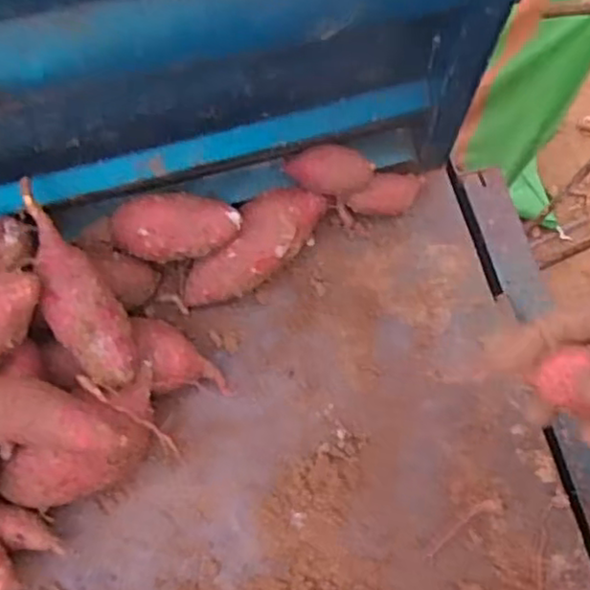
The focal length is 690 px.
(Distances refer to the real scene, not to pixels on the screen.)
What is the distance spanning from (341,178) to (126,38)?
0.690 feet

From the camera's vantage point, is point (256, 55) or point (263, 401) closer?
point (256, 55)

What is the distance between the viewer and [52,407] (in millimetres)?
435

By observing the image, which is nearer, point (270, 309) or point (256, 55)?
point (256, 55)

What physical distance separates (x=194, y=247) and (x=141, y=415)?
0.411 ft

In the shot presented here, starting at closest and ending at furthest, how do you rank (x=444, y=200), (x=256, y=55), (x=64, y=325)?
(x=256, y=55), (x=64, y=325), (x=444, y=200)

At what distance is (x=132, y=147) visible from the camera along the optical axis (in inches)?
18.32

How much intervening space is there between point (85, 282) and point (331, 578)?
27.6 centimetres

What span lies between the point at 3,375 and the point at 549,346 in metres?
0.347

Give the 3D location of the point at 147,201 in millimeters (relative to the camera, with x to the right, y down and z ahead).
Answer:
(-108, -68, 502)

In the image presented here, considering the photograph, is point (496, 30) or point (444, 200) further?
point (444, 200)

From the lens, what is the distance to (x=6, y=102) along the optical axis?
388 mm

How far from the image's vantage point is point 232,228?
1.628ft

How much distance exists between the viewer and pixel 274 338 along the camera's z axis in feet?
1.806

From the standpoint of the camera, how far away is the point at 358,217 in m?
0.567

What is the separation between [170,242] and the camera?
1.644 feet

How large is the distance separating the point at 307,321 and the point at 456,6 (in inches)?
10.26

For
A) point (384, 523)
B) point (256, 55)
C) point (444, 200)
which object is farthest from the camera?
point (444, 200)

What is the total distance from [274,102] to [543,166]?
35.67 inches

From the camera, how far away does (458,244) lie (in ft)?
1.870

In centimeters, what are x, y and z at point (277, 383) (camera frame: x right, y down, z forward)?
(-1.4, 7.0, 54.5)

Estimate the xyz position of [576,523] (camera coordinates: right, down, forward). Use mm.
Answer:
(208, 169, 501)

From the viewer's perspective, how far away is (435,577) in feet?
1.641
